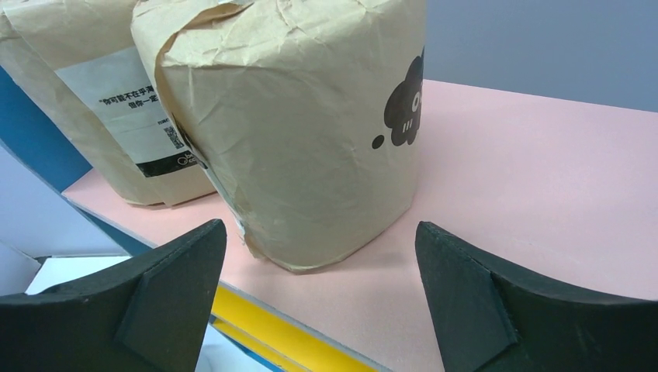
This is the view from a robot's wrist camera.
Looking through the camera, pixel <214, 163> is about 12 cm away.
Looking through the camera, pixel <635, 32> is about 32 cm away.
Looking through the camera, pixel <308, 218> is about 14 cm away.
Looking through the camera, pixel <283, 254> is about 15 cm away.
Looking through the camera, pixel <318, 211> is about 13 cm away.
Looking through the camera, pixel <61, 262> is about 72 cm away.
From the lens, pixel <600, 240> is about 15 cm away.
